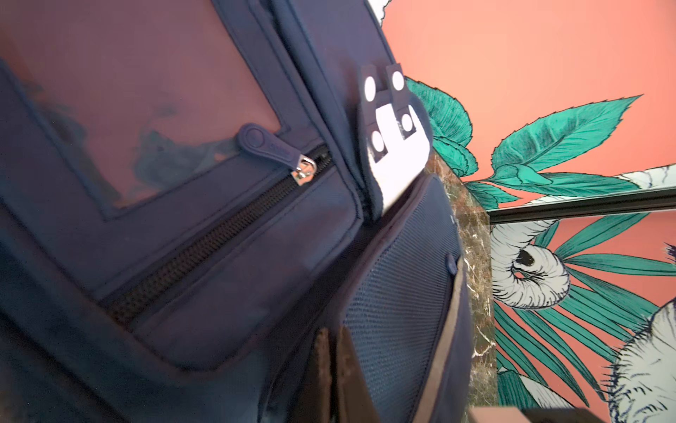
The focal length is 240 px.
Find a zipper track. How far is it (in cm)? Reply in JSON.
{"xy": [142, 295], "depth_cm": 7.9}
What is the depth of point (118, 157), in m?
0.081
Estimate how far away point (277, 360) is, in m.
0.102
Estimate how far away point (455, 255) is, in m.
0.219
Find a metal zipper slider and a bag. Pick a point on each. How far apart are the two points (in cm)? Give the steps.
Metal zipper slider: at (257, 141), depth ≈ 11.0 cm
Bag: at (226, 212), depth ≈ 10.0 cm
Gap in the image plane ≈ 3.2 cm
Depth gap = 11.0 − 10.0 = 1.0 cm
Total distance = √(gap in the image plane² + depth gap²) = √(3.2² + 1.0²) = 3.4 cm
